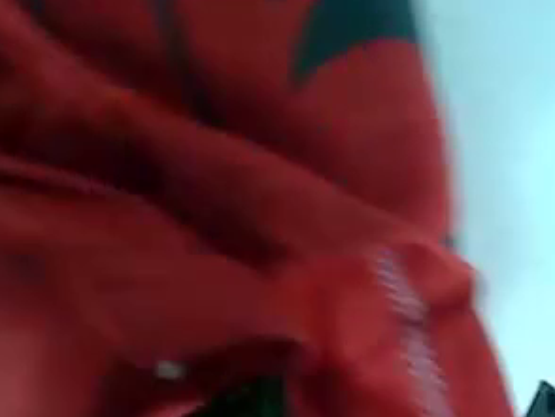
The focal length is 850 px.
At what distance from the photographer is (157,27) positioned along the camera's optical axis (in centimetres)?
14.4

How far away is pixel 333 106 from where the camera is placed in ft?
0.466

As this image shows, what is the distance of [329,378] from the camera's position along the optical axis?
140mm

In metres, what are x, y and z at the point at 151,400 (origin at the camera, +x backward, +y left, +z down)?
(-0.141, 0.021, 0.032)

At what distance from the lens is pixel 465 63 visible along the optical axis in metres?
0.158

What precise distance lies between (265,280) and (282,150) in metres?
0.023

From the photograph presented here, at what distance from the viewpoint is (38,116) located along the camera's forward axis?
0.453 feet

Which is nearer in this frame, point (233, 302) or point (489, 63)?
point (233, 302)

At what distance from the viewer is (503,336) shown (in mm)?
173

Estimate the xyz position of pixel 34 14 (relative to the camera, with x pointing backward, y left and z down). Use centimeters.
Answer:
(-14.3, 3.9, -3.1)

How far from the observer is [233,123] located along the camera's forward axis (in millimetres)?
146

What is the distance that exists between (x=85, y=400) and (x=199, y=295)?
0.027 meters

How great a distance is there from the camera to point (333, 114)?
14.2cm

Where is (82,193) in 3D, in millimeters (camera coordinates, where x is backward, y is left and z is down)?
(-137, 30, -2)

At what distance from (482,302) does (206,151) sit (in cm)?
7.0

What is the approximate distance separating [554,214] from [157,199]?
0.079 meters

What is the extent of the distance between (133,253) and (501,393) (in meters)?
0.065

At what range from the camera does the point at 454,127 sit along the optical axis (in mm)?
161

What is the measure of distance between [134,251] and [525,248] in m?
0.080
